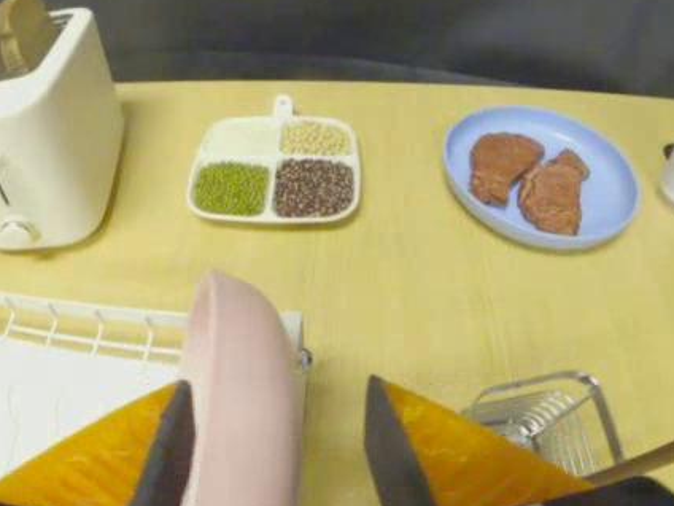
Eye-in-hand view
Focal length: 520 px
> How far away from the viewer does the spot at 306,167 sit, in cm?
around 49.1 cm
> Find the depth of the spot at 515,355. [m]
around 0.370 m
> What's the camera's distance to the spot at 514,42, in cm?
around 65.0 cm
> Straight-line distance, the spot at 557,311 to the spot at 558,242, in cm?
around 7.0 cm
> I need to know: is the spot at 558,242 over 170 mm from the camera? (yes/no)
yes
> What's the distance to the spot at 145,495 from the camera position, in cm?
around 8.7 cm
